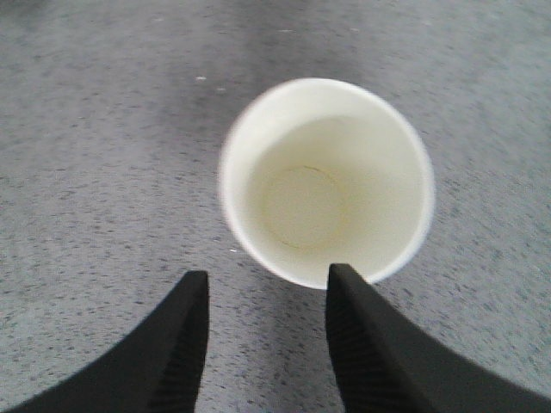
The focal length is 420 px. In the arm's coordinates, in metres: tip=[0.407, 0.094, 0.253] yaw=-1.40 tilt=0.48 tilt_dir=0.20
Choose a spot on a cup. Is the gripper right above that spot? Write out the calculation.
Cup: at (325, 182)
Going straight down, the gripper lands at: (265, 273)
Error right in the picture ≈ 0.045 m
Error up in the picture ≈ 0.053 m
Picture right, in the arm's axes = (cos(yaw), sin(yaw)) = (cos(-1.40), sin(-1.40)) = (0.170, -0.985)
Picture up, in the arm's axes = (-sin(yaw), cos(yaw)) = (0.985, 0.170)
Move = error right · picture right + error up · picture up = 0.045 · (0.170, -0.985) + 0.053 · (0.985, 0.170) = (0.060, -0.035) m
Goal = tip + move = (0.407, 0.094) + (0.060, -0.035) = (0.467, 0.059) m
Length of the move = √(0.060² + (-0.035)²) = 0.069 m
Lined up (within 0.02 m)? 0.069 ≥ 0.02, so no
